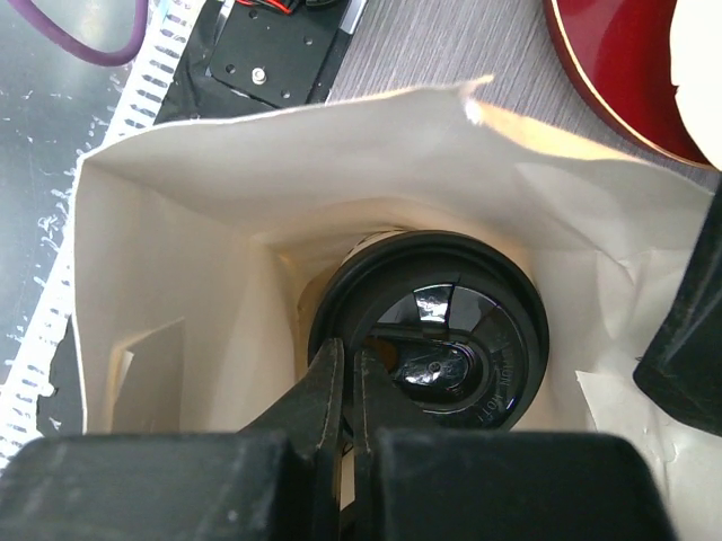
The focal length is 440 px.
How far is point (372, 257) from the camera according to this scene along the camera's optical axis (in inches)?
5.70

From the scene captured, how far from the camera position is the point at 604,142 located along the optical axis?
12.74 inches

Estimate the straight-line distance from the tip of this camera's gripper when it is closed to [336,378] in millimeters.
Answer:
61

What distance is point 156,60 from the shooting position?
0.964 feet

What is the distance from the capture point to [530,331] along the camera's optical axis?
0.495 ft

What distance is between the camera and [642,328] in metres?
0.132

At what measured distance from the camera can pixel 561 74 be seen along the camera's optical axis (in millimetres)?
314

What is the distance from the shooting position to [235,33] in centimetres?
29.3

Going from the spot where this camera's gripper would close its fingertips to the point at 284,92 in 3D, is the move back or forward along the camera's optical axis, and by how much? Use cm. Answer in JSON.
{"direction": "forward", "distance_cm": 15.2}

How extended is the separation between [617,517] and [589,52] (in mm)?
347

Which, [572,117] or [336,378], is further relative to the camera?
[572,117]

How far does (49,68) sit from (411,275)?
11.84 inches

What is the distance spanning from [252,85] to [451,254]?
22.2 cm

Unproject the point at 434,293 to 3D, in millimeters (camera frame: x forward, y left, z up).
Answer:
(144, -23, -8)

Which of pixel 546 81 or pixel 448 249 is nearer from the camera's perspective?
pixel 448 249

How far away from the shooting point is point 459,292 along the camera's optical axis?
0.145 meters

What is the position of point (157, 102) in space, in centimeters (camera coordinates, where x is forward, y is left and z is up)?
(29.8, 13.9, 11.4)

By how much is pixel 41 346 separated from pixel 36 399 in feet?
0.134

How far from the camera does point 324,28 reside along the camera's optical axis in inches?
11.64

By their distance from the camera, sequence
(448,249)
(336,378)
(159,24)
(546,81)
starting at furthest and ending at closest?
(546,81), (159,24), (448,249), (336,378)

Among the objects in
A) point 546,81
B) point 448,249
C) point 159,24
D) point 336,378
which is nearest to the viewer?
point 336,378

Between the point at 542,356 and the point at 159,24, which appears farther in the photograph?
the point at 159,24

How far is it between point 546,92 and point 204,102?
240 mm

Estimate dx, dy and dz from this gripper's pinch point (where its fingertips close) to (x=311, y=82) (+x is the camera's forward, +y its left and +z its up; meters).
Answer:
(0.151, 0.032, 0.146)

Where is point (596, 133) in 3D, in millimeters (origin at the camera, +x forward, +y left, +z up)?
(322, -171, 100)

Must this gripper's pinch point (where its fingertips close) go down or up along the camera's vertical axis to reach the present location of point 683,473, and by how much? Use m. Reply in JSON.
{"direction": "down", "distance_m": 0.034}

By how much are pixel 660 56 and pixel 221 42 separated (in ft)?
0.984
